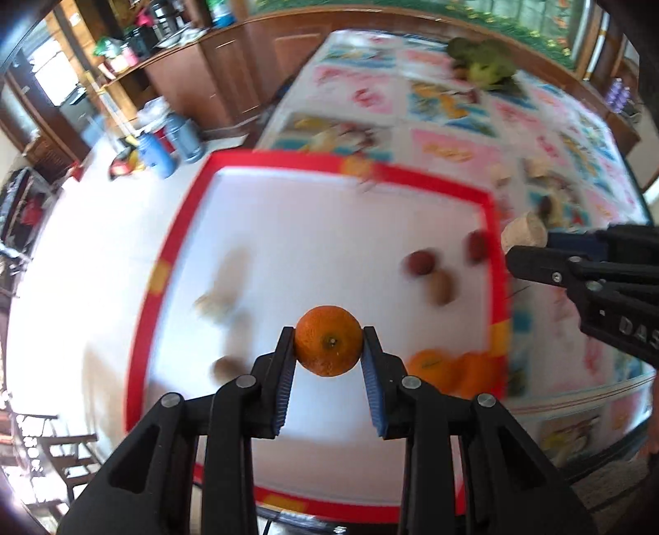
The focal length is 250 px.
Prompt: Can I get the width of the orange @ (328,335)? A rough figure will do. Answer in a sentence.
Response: I'd estimate 3 centimeters.

